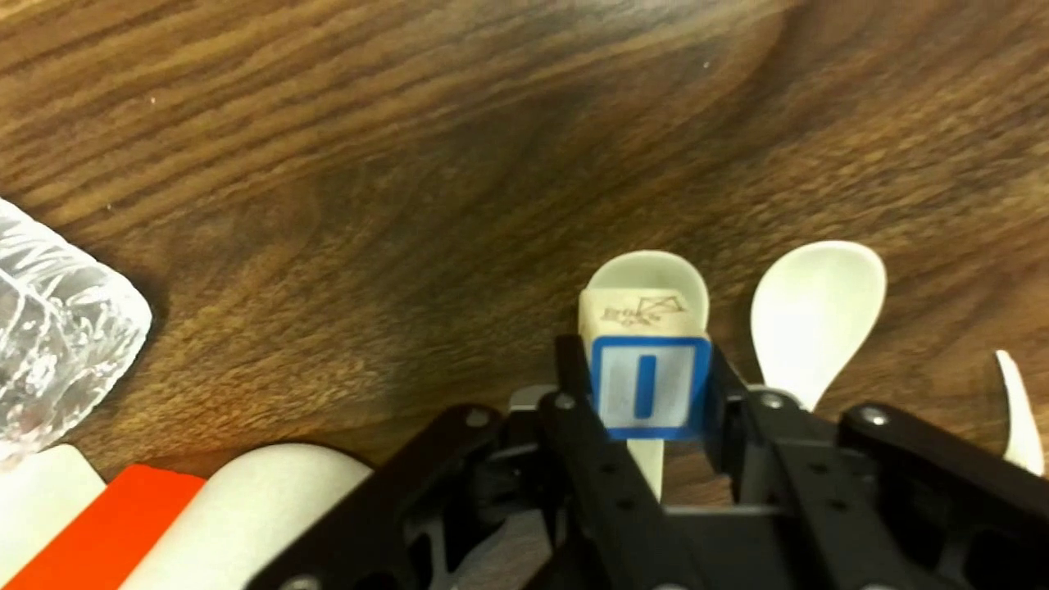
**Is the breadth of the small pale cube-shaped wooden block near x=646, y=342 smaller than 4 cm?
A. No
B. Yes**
B

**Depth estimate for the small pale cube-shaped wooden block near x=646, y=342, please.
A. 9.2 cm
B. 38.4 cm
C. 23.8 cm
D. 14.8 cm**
D

